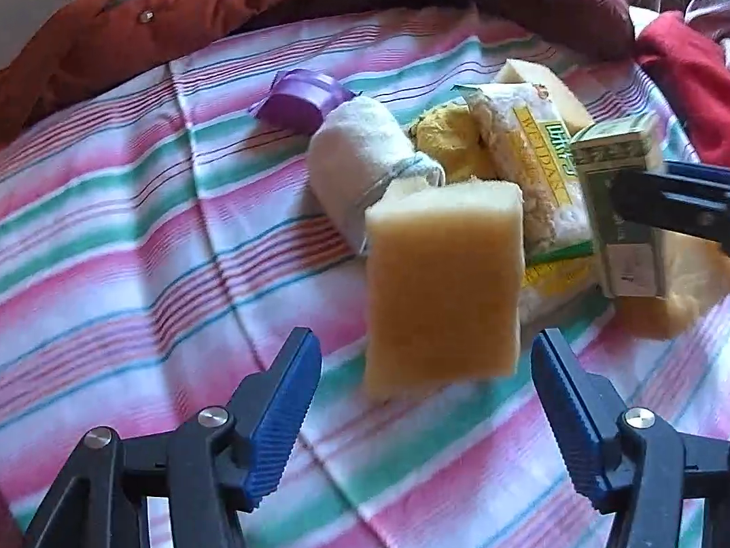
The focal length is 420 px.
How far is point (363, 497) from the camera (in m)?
0.140
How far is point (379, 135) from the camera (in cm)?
19.9
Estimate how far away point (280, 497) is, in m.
0.133
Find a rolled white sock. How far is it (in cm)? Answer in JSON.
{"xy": [362, 162], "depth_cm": 19.0}
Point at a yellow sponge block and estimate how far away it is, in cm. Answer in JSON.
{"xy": [443, 286], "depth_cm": 14.3}
